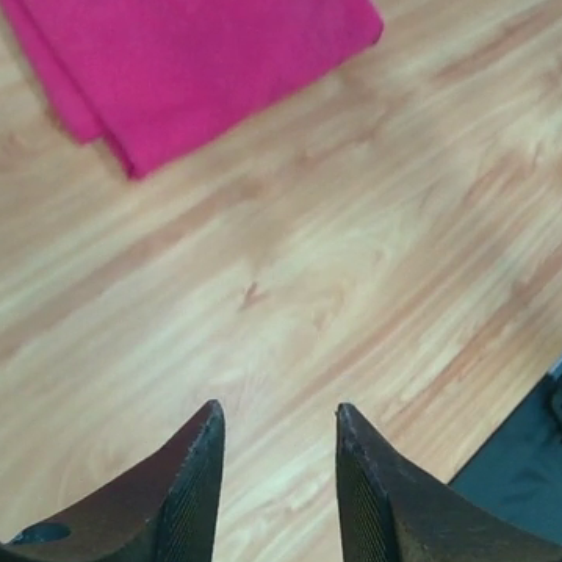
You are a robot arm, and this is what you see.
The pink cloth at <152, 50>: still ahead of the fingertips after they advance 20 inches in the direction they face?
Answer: no
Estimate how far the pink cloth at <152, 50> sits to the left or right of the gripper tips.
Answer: 3.1 inches left
